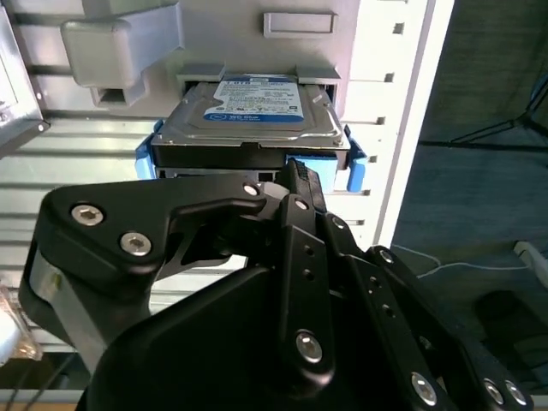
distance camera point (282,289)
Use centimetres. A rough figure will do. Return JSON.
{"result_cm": 8}
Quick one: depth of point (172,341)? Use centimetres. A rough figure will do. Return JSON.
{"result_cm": 6}
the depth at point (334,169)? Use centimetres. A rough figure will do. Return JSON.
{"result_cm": 17}
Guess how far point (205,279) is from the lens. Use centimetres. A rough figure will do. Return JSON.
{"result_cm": 43}
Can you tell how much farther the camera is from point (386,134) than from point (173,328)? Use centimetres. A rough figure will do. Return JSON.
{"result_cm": 27}
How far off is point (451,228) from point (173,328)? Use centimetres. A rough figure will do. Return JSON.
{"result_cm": 160}
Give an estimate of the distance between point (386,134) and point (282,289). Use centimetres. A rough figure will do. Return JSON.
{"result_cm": 29}
